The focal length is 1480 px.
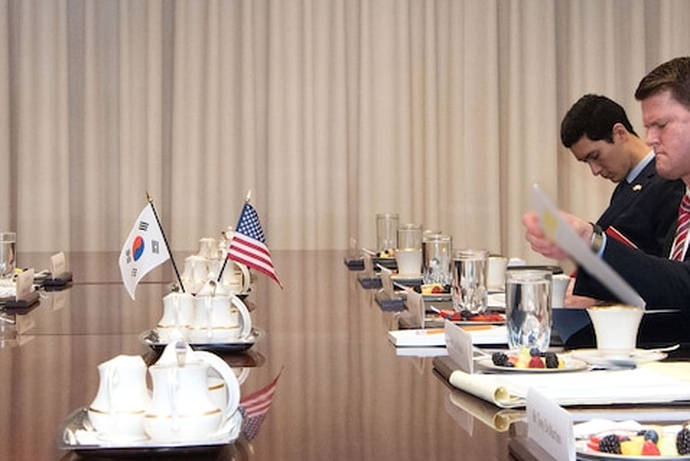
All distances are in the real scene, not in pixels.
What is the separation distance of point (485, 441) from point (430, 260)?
2.52 metres

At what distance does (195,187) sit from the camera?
801cm

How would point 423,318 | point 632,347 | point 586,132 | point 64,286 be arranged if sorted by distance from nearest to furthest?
point 632,347, point 423,318, point 64,286, point 586,132

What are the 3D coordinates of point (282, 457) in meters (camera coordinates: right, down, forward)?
(-0.08, 0.29, 1.93)

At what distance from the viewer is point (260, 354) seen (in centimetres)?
300

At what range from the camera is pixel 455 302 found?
12.1 ft

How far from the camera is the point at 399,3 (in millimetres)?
8097

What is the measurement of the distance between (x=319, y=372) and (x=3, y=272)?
1.95 m

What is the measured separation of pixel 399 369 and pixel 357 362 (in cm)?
12

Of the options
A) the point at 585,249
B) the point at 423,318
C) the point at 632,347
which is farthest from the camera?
the point at 423,318

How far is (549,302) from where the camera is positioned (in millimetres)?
2741

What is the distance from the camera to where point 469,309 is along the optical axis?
11.8 feet

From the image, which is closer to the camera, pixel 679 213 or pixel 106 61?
pixel 679 213

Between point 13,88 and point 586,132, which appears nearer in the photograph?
point 586,132

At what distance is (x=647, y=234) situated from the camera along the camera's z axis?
5.73 m

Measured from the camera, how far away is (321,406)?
2340 millimetres

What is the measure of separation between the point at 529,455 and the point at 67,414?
751mm

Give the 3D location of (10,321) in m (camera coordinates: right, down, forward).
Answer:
(-0.84, 0.23, 3.65)

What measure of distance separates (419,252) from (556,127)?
10.7ft

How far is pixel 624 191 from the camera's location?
6.00m

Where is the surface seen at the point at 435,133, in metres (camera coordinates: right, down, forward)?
(0.48, -0.53, 8.15)

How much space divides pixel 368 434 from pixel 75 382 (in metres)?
0.69

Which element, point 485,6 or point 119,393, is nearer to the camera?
point 119,393
